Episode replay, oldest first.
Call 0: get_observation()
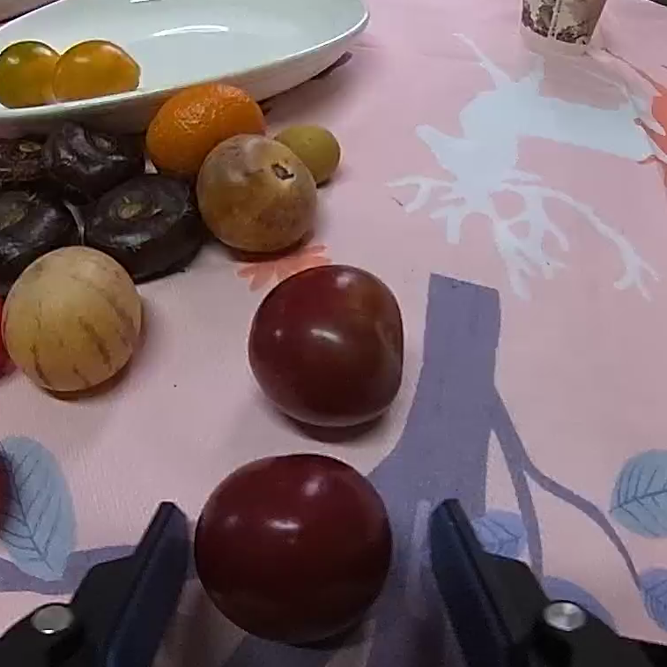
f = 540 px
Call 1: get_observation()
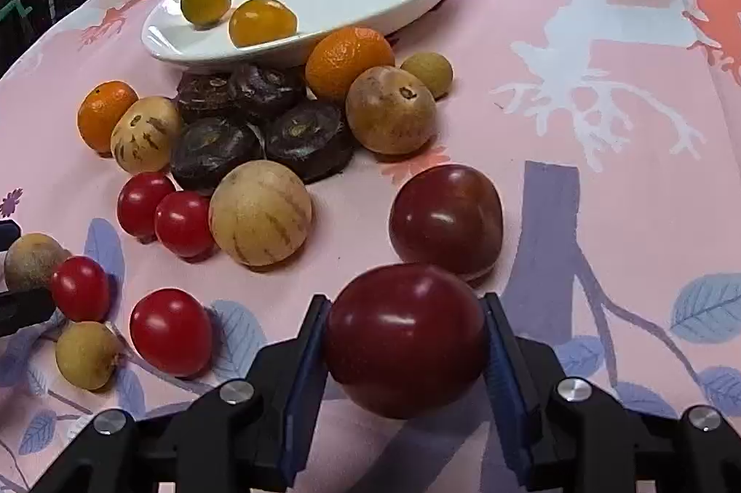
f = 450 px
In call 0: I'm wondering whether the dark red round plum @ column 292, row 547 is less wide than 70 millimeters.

yes

